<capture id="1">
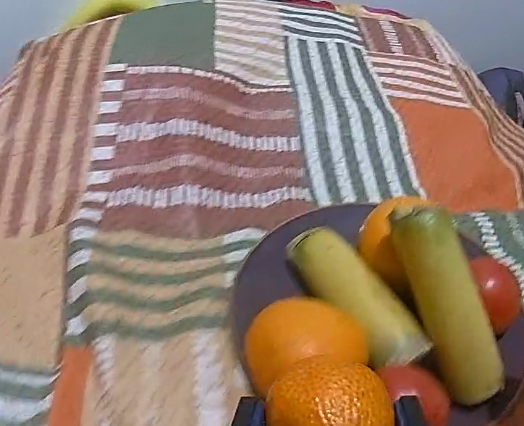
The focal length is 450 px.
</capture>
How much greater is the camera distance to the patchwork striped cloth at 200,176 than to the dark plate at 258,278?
Roughly 84 mm.
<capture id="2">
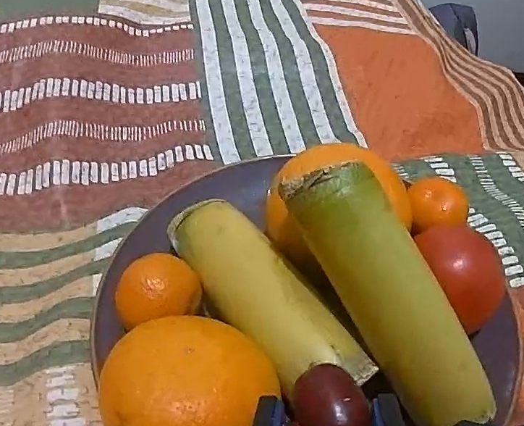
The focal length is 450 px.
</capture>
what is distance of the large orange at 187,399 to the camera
Roughly 123 mm.
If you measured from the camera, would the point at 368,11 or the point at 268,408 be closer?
The point at 268,408.
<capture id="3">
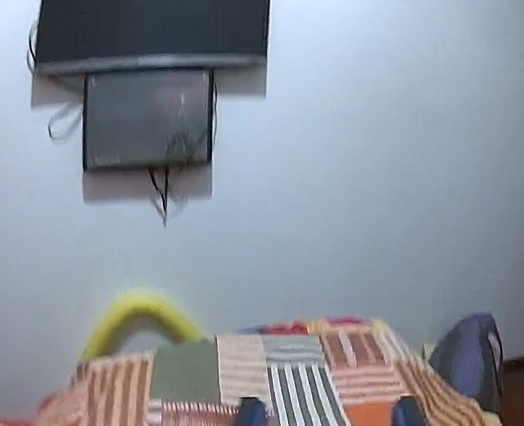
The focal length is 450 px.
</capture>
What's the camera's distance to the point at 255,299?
Roughly 1483 mm.
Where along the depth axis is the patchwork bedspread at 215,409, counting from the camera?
Roughly 600 mm.
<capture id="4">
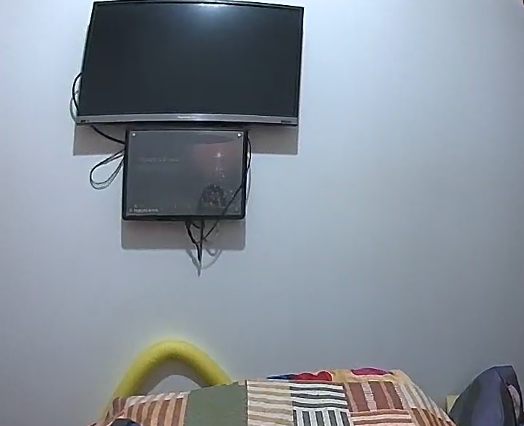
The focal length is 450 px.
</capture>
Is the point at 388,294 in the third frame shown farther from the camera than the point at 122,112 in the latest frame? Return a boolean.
True
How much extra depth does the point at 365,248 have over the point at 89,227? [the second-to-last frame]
Roughly 223 mm.
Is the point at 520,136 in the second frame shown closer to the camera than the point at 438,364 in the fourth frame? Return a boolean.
True
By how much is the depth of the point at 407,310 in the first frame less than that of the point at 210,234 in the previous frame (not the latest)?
1192 mm.
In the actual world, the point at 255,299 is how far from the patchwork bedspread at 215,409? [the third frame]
Roughly 884 mm.
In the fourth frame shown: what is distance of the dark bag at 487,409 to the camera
Roughly 1370 mm.
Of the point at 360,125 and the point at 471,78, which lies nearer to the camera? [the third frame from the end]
The point at 360,125.
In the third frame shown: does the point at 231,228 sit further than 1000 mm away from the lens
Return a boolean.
True
